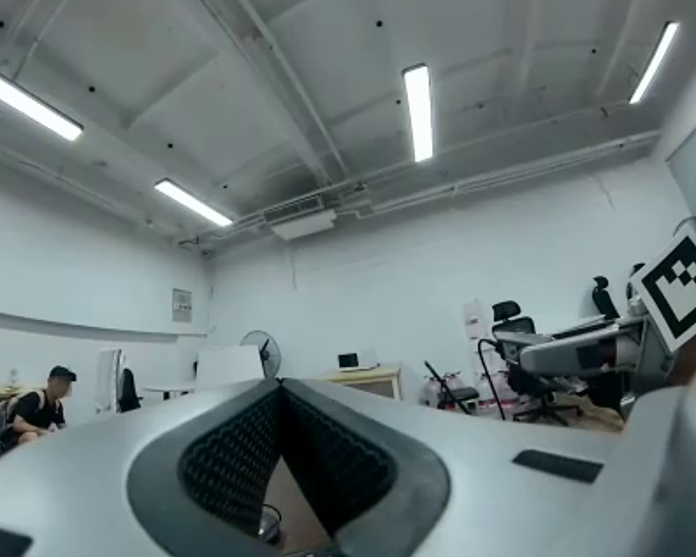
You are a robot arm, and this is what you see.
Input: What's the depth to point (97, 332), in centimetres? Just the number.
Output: 267.6
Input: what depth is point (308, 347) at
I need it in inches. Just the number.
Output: 175.0
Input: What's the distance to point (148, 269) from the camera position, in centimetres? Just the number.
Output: 366.1
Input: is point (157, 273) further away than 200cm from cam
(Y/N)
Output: Y.
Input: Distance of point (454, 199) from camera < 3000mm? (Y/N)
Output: N.
